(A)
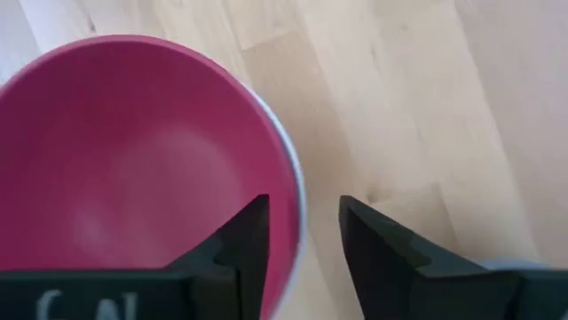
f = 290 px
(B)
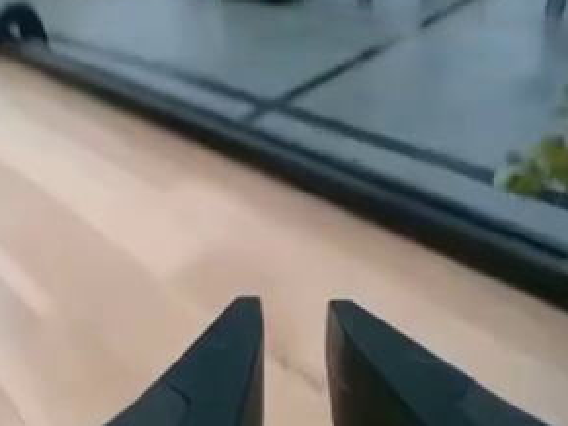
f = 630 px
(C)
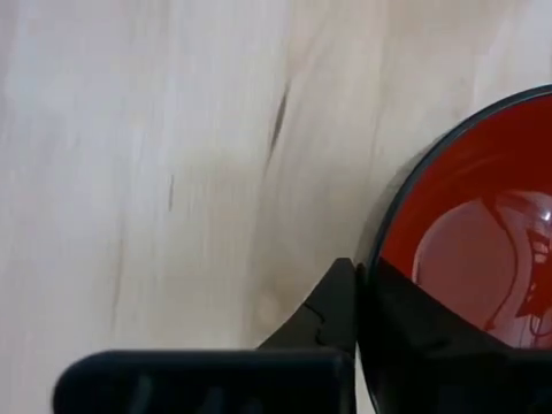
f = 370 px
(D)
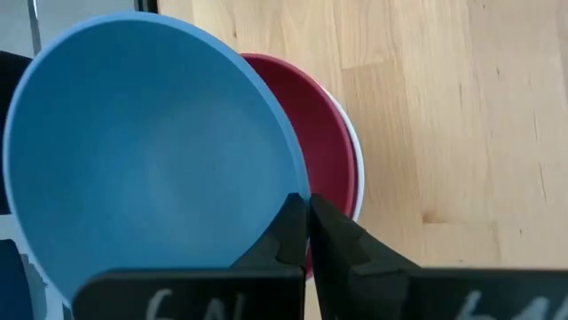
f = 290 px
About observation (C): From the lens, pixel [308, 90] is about 0.161 m away.
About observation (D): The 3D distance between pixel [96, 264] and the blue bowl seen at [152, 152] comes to 0.062 m.
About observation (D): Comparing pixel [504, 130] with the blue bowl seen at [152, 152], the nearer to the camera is the blue bowl seen at [152, 152].
